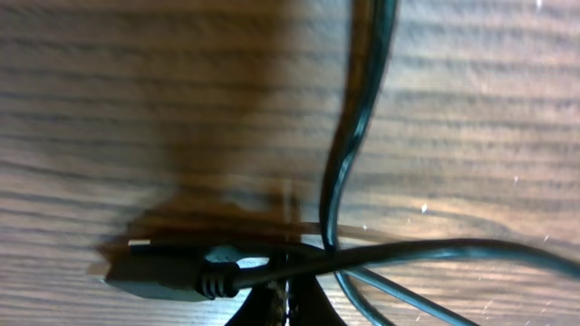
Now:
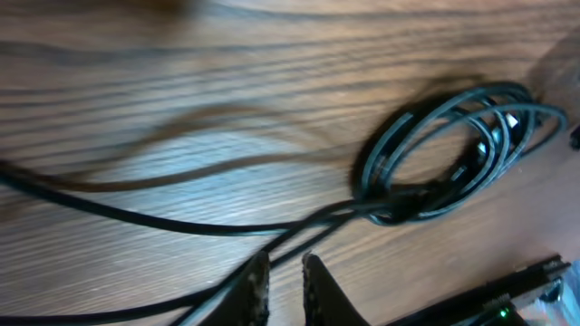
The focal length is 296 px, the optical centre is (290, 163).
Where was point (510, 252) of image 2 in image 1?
out of view
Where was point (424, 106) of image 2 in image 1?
out of view
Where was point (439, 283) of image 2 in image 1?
out of view
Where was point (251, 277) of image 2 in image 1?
on the gripper
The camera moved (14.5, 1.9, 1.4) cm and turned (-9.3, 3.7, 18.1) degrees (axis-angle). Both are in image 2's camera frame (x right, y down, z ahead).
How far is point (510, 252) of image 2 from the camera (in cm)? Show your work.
In image 1: out of view, so can't triangulate
Estimated depth: about 35.8 cm
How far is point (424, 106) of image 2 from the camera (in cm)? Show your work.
In image 1: out of view, so can't triangulate
Estimated depth: about 16.2 cm
